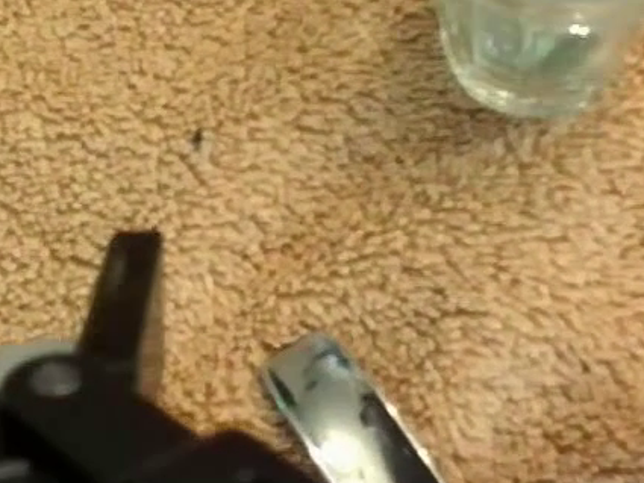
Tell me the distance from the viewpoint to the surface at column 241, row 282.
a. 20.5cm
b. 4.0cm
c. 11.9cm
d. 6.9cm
a. 20.5cm
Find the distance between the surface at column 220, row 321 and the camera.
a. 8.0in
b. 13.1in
a. 8.0in
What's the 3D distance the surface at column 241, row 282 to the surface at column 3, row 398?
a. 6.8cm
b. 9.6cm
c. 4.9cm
b. 9.6cm
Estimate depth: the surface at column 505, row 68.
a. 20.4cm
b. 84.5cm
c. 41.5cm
a. 20.4cm
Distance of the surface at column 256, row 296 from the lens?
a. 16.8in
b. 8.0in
b. 8.0in
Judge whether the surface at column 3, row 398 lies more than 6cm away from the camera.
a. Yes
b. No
a. Yes
